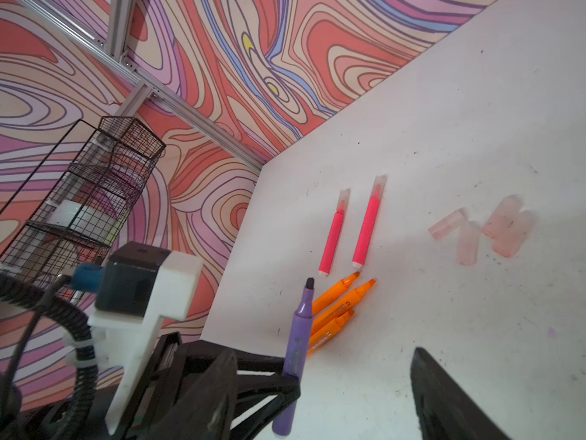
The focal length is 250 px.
If the wrist camera were aimed at the purple pen at pixel [300, 337], which way should it pan to aim at the caps at pixel [468, 244], left or right?
Right.
If grasping right here misses the caps at pixel [468, 244], was the gripper too far to the right or left in the camera view?
Left.
